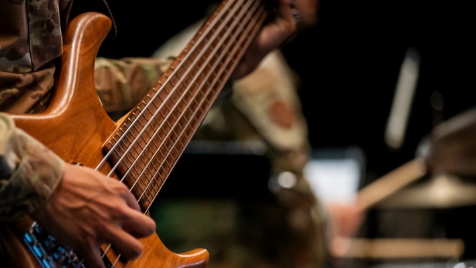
[request] Who is nearer to the camera, the drumstick located at [391, 183] or the guitar neck located at [186, 94]?
[reply] guitar neck
